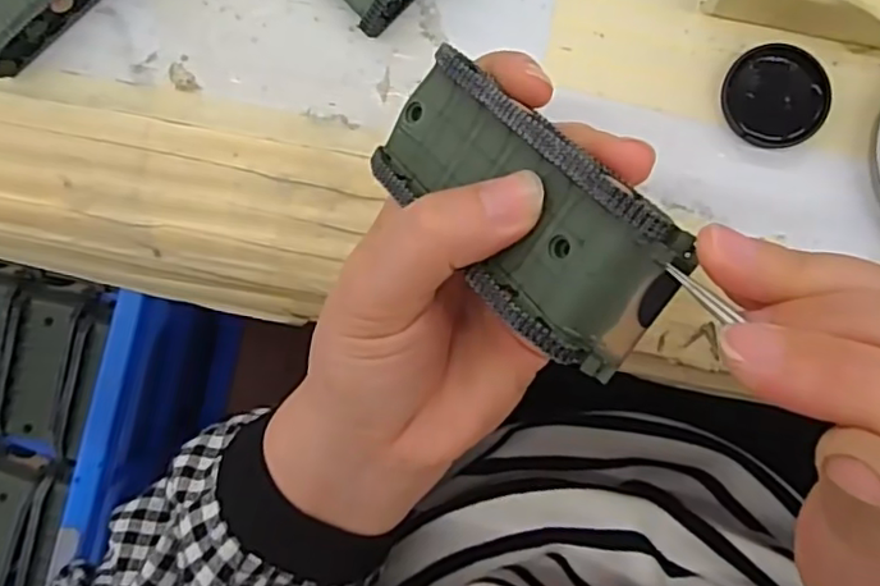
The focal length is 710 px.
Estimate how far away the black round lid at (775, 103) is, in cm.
25.2
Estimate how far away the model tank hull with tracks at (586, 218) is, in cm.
19.1
